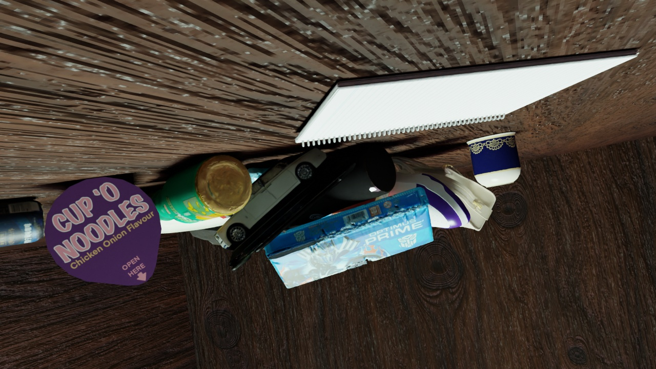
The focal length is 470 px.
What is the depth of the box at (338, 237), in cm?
70.0
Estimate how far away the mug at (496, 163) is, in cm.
87.3
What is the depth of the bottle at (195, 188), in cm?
59.1
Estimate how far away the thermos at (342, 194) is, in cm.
72.3
